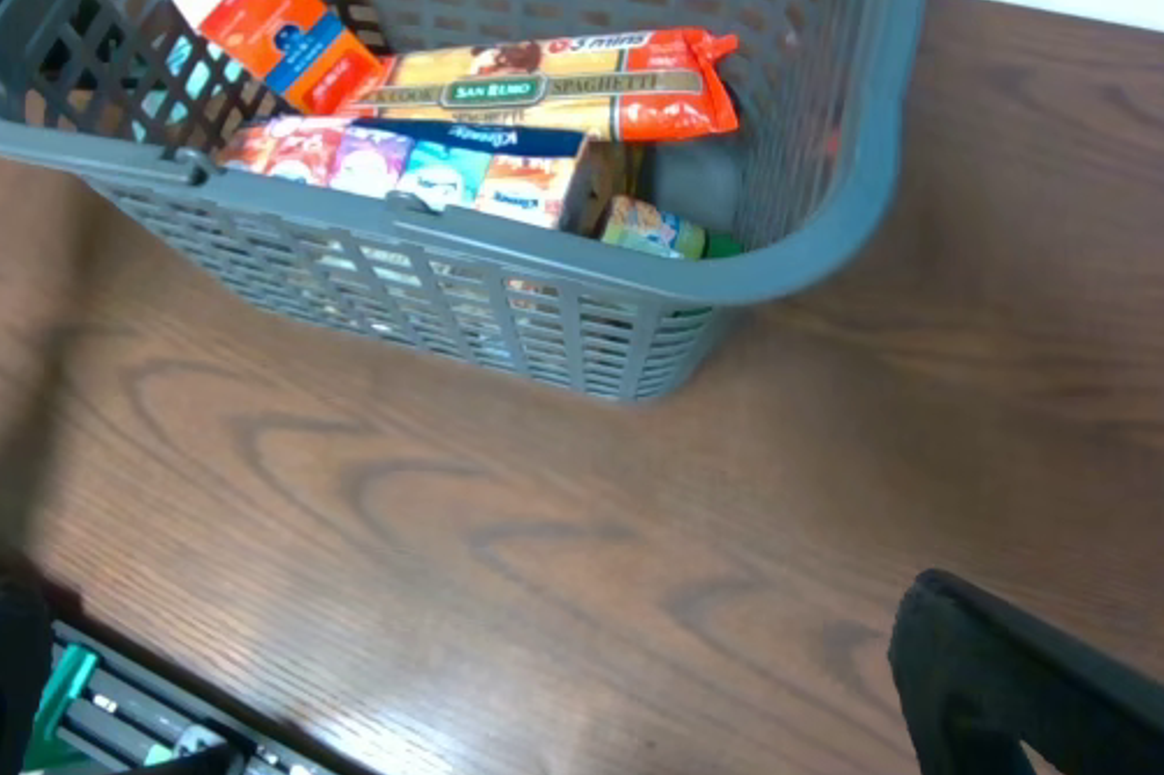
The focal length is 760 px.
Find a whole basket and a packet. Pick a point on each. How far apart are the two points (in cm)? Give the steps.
Whole basket: at (548, 314), depth: about 36.9 cm
Packet: at (624, 87), depth: about 47.4 cm
Gap in the image plane: about 16.2 cm
Depth gap = 47.4 - 36.9 = 10.5 cm
Distance = sqrt(gap in the image plane^2 + depth gap^2) = sqrt(16.2^2 + 10.5^2) = 19.3 cm
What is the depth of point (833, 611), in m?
0.468
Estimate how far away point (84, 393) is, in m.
0.606
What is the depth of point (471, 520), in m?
0.523
